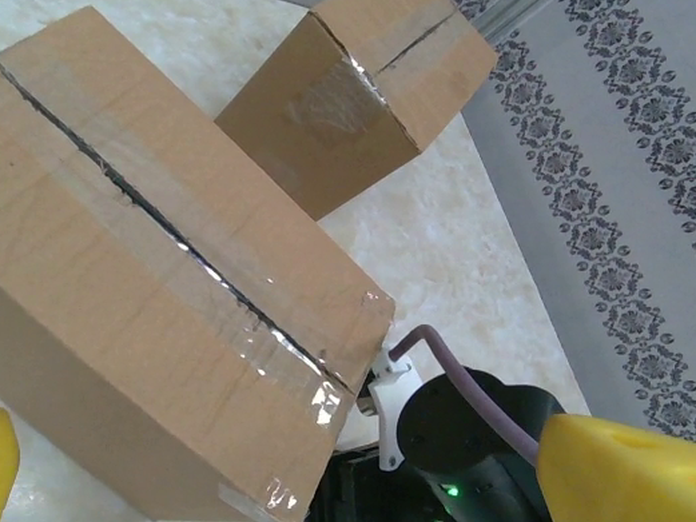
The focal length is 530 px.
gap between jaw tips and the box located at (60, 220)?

15.3 cm

